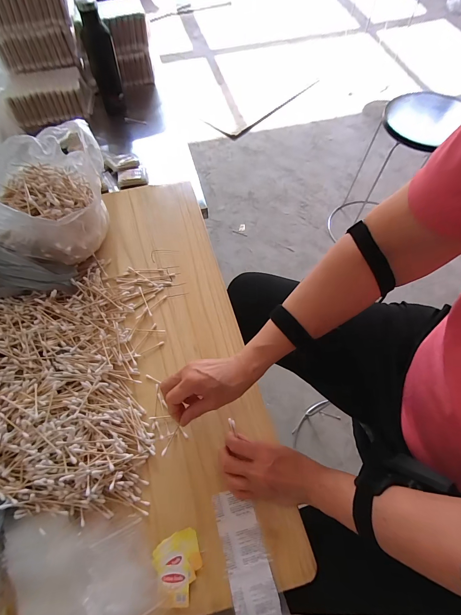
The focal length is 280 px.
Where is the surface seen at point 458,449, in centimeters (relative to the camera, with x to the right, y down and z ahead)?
(23.2, 14.8, 27.8)

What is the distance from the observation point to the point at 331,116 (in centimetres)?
164.1

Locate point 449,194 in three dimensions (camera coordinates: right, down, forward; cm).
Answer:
(16.3, -7.9, 23.8)

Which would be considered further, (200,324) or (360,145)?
(360,145)

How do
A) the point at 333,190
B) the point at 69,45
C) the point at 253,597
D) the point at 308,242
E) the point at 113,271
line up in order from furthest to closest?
the point at 333,190 > the point at 308,242 > the point at 69,45 > the point at 113,271 > the point at 253,597

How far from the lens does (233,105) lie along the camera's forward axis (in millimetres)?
1616

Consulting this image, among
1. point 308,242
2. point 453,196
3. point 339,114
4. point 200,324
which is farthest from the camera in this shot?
point 339,114

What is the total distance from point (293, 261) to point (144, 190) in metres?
0.69

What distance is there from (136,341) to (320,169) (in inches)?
51.68

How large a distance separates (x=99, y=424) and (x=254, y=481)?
8.96 inches

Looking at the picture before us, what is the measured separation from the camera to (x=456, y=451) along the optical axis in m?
0.28

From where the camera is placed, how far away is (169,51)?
1.92 m

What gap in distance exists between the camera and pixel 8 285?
454mm

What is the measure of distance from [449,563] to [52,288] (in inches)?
23.30

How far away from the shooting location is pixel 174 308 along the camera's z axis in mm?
510

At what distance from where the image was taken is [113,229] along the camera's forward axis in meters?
0.62

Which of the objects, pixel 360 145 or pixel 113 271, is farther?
pixel 360 145

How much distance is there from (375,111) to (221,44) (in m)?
1.03

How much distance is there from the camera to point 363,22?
193.8 cm

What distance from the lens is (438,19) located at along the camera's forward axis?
6.348ft

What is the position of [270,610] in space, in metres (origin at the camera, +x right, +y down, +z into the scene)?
(0.048, 0.362, 0.283)

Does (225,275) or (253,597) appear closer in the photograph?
(253,597)

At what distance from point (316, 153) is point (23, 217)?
1.41 meters
